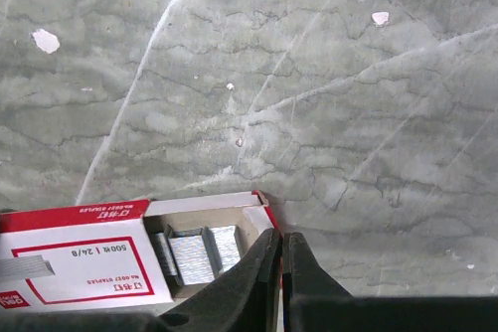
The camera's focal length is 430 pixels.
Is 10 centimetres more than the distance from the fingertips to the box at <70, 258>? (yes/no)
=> yes
